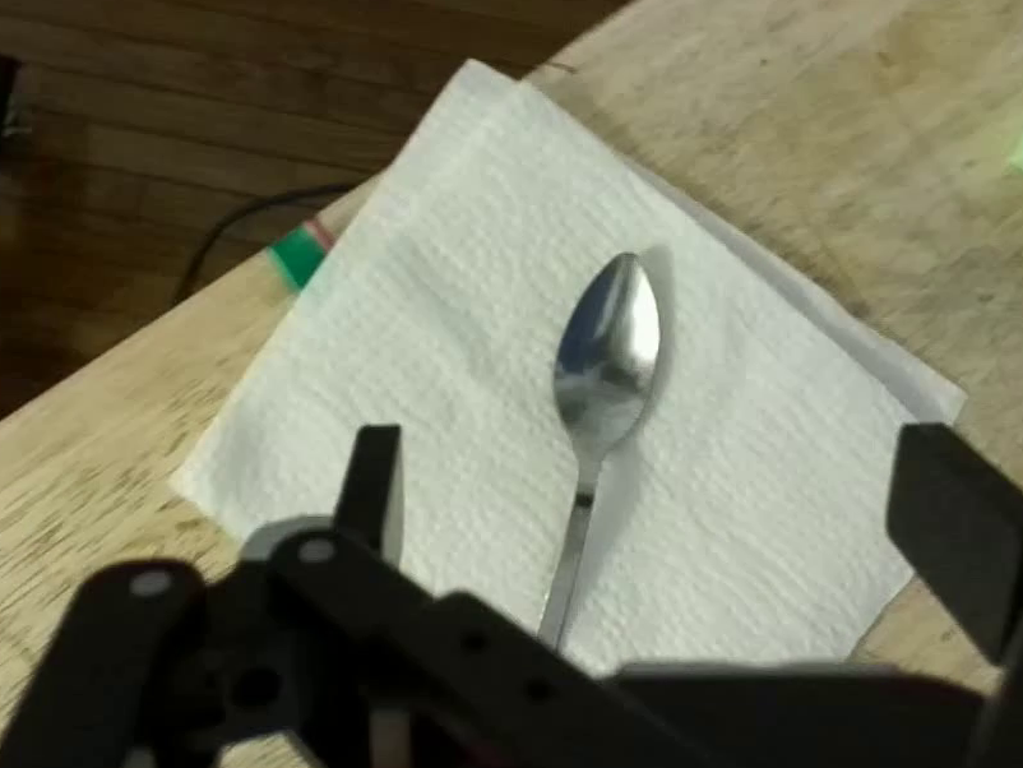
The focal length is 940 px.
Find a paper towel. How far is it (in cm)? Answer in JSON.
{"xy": [745, 569], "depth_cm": 25.3}
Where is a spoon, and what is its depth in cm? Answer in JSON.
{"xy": [609, 337], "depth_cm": 25.4}
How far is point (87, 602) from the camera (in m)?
0.105
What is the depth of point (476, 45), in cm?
116.0
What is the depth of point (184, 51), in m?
1.121
